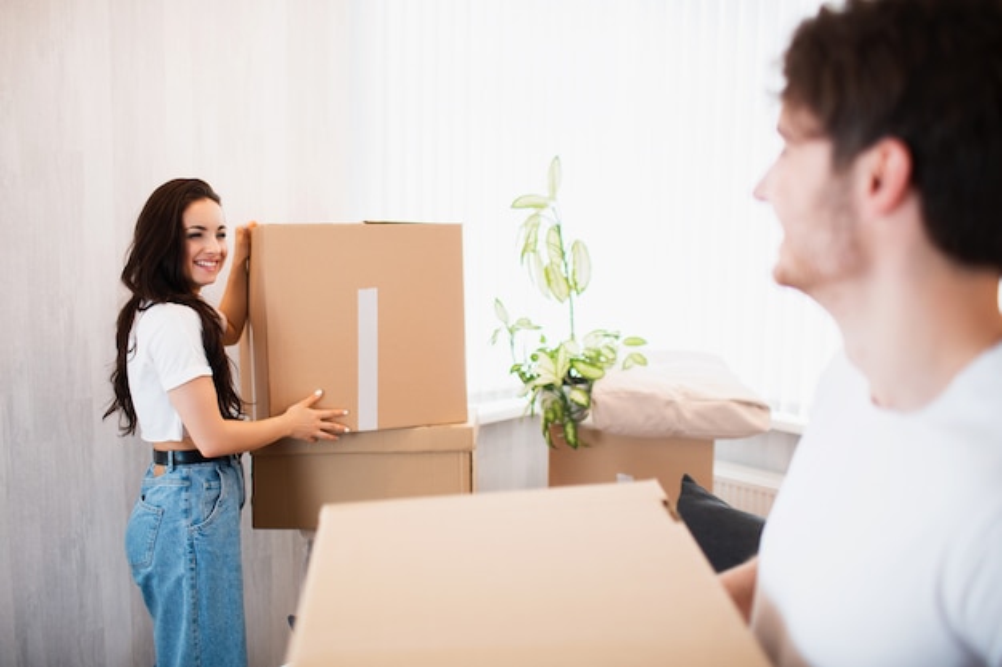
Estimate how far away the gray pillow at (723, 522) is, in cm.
137.8
